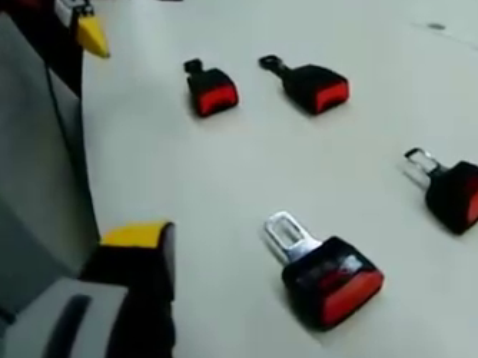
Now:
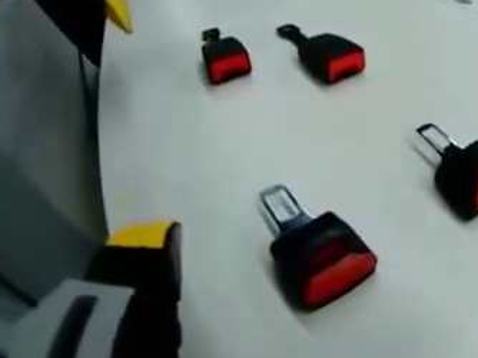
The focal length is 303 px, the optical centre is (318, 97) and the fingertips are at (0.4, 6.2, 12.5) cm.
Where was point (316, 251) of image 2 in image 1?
[327, 274]
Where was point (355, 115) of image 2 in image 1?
[344, 143]
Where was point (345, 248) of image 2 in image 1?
[354, 268]
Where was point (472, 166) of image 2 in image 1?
[461, 185]
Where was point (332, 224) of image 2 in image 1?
[339, 247]
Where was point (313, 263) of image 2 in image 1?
[326, 285]
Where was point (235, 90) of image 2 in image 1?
[224, 122]
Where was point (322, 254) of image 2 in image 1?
[333, 276]
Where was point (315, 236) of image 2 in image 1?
[324, 261]
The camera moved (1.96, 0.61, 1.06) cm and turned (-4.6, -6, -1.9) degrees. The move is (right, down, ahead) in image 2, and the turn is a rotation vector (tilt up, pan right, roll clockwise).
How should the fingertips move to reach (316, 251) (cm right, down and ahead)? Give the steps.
Match in image 1: (327, 274)
Lens distortion: noticeable, but triangulation still works here
Corrected for the turn = (327, 274) rotated by (4.6, 6, 1.9) degrees = (353, 245)
Parallax in x = 353 - 316 = 37 px
Pixels from centre = 353 - 318 = 35 px
Depth = (focal length * move right - pixels from centre * move ahead) / parallax = (303 * 1.96 - 35 * 1.06) / 37 = (593.88 - 37.1) / 37 = 556.78 / 37 = 15.0 cm
Right of the camera: about -0.1 cm
Down from the camera: about 8.4 cm
From the fingertips = (right, down, depth) - fingertips = (-0.1, 8.4, 15.0) - (0.4, 6.2, 12.5) = (-0.5, 2.2, 2.5) cm
Between the fingers? no
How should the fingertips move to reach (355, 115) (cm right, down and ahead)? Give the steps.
Match in image 1: (344, 143)
Lens distortion: small
Corrected for the turn = (344, 143) rotated by (4.6, 6, 1.9) degrees = (375, 120)
Parallax in x = 375 - 355 = 20 px
Pixels from centre = 375 - 318 = 57 px
Depth = (focal length * move right - pixels from centre * move ahead) / parallax = (303 * 1.96 - 57 * 1.06) / 20 = (593.88 - 60.42) / 20 = 533.46 / 20 = 26.7 cm
Right of the camera = (x - centre x) * depth / focal length = (355 - 318) * 26.7 / 303 = 3.3 cm
Down from the camera = (y - centre y) * depth / focal length = (115 - 97) * 26.7 / 303 = 1.6 cm
From the fingertips = (right, down, depth) - fingertips = (3.3, 1.6, 26.7) - (0.4, 6.2, 12.5) = (2.9, -4.6, 14.2) cm
Between the fingers? no
